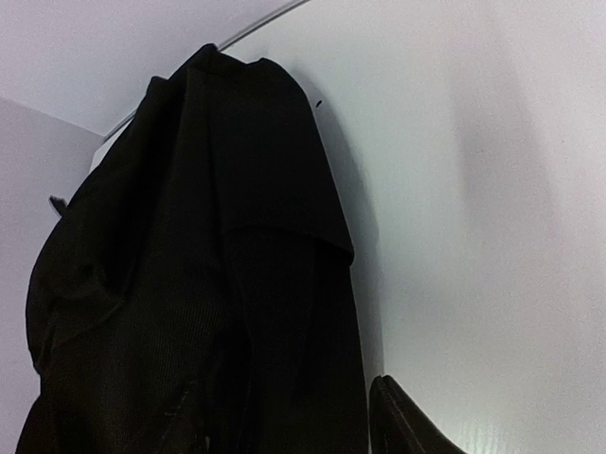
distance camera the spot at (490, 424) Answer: The spot at (490, 424) sits 0.119 metres from the camera.
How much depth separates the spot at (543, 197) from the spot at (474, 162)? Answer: Taking the spot at (543, 197) as the reference, the spot at (474, 162) is farther away by 0.026 metres.
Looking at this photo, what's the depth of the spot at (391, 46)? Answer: Judging by eye, the spot at (391, 46) is 0.203 metres from the camera.
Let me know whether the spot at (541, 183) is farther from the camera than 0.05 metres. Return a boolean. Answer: true
